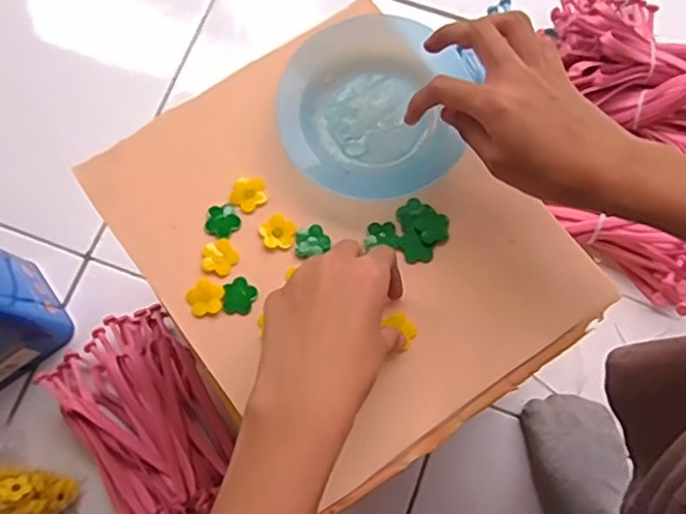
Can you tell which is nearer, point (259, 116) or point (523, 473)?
point (259, 116)

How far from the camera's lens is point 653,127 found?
62.5 centimetres

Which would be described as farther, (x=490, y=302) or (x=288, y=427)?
(x=490, y=302)

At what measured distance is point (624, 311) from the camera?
64.0cm

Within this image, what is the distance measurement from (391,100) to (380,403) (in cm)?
20.3

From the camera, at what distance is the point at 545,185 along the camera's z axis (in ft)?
1.13

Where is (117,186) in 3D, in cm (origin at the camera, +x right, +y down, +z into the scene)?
(-15.3, -4.8, 44.9)

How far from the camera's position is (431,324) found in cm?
41.1

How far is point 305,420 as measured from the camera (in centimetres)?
29.1

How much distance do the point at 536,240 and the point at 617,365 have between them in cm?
14.4

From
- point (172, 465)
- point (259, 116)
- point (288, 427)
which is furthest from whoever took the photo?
point (172, 465)

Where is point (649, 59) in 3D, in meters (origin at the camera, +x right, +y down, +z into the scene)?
(0.293, -0.189, 0.616)

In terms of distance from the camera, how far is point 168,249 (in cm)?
43.2

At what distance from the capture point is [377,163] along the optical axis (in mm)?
435

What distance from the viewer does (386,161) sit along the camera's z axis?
436 mm

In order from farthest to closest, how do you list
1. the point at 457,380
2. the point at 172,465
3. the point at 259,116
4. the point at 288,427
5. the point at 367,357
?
the point at 172,465 → the point at 259,116 → the point at 457,380 → the point at 367,357 → the point at 288,427

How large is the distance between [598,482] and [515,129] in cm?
37.7

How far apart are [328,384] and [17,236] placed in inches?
20.47

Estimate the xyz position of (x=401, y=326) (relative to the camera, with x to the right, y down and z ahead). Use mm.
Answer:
(37, 44, 411)

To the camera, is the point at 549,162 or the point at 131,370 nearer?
the point at 549,162

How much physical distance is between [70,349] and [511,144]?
1.616ft

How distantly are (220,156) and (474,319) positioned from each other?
0.20 metres

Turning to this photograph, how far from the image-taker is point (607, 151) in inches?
13.01
